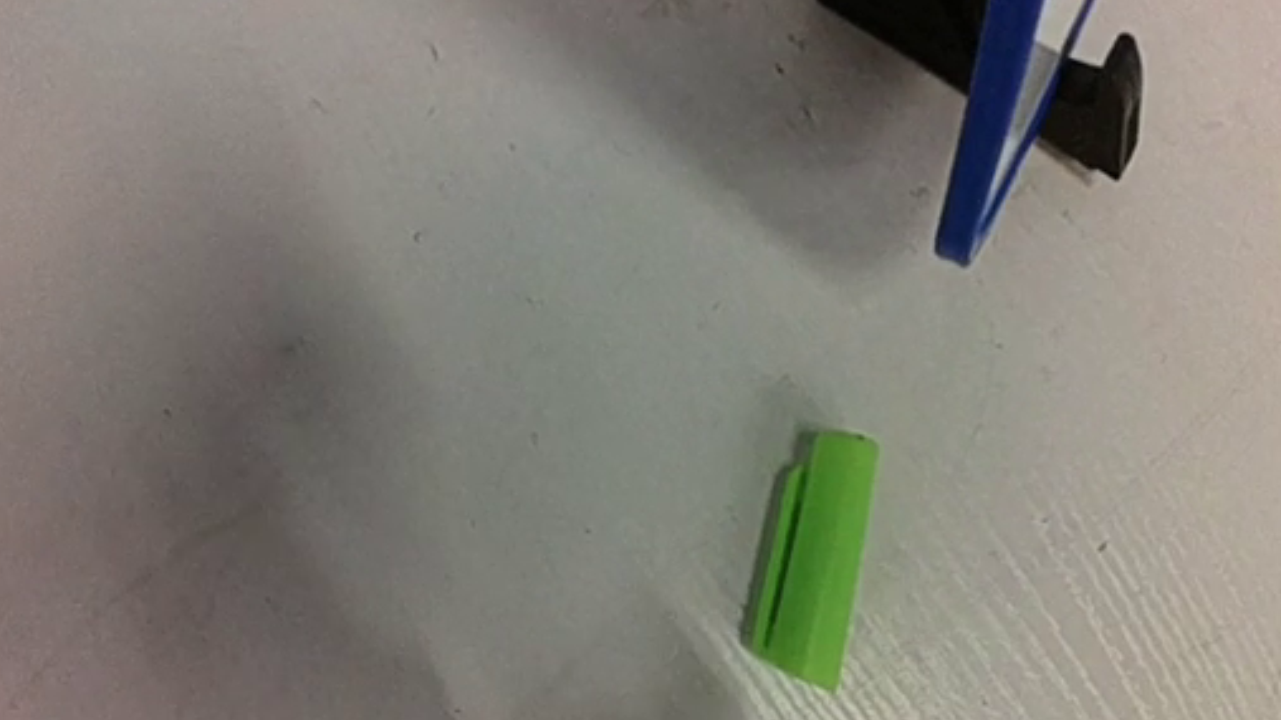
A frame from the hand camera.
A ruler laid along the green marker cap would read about 1.6 in.
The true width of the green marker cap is 0.6 in.
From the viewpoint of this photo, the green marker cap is 5.4 in away.
